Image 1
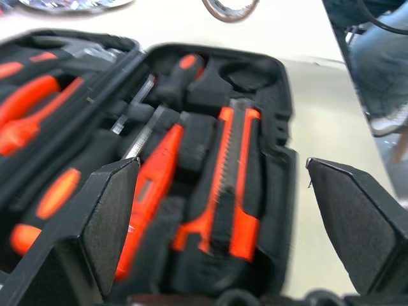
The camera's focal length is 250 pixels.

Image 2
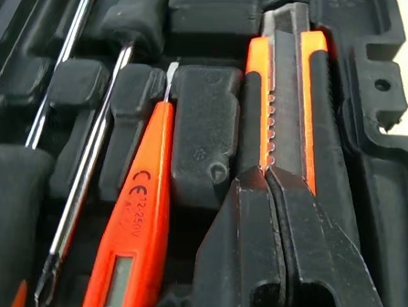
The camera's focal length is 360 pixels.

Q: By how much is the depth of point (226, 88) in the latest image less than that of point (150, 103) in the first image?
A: 95 millimetres
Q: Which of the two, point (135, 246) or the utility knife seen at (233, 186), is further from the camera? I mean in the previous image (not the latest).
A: the utility knife seen at (233, 186)
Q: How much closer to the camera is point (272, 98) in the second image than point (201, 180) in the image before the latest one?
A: 33 millimetres
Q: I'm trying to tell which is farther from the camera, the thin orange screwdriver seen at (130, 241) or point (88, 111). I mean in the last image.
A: point (88, 111)
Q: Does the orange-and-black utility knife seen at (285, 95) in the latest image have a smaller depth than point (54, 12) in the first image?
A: yep
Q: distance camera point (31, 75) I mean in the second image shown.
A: 137 millimetres
